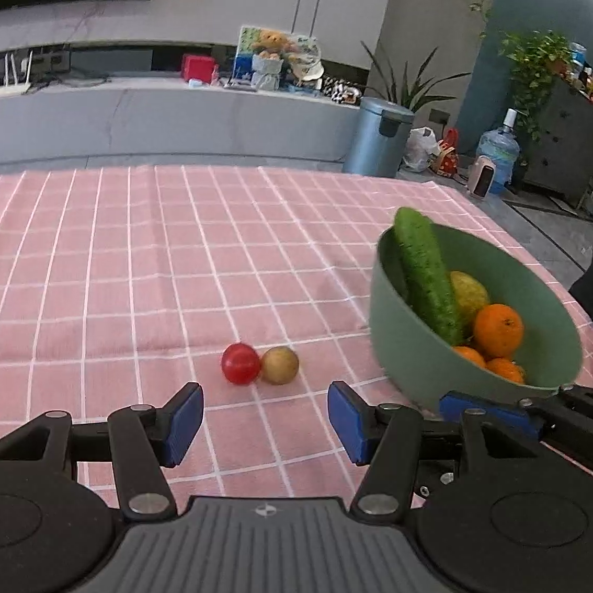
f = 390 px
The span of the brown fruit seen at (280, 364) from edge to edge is 25 millimetres.
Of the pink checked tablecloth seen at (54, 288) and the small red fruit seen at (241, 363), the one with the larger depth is the pink checked tablecloth.
